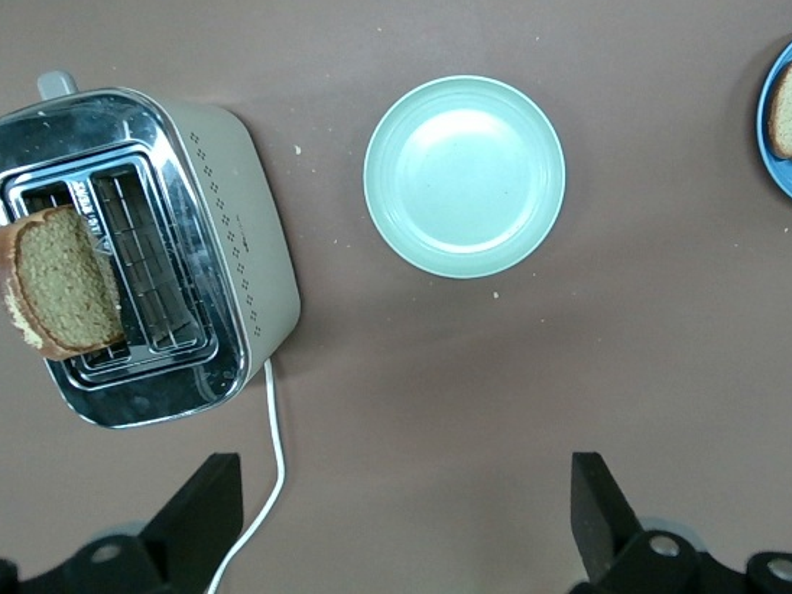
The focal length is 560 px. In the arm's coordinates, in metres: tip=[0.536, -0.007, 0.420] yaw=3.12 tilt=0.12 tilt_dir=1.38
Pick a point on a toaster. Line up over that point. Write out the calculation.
Toaster: at (165, 181)
Where the gripper would land: (441, 231)
Gap right in the image ≈ -0.190 m
Gap up in the image ≈ 0.068 m
Image right, in the arm's axes = (cos(yaw), sin(yaw)) = (cos(3.12), sin(3.12)) = (-1.000, 0.022)
Image up, in the arm's axes = (-sin(yaw), cos(yaw)) = (-0.022, -1.000)
Move = gap right × image right + gap up × image up = -0.190 × (-1.000, 0.022) + 0.068 × (-0.022, -1.000) = (0.189, -0.072) m
Target = tip + move = (0.536, -0.007) + (0.189, -0.072) = (0.725, -0.079) m
Length of the move = √(0.189² + (-0.072)²) = 0.202 m
Lined up already (within 0.02 m)? 0.202 ≥ 0.02, so no
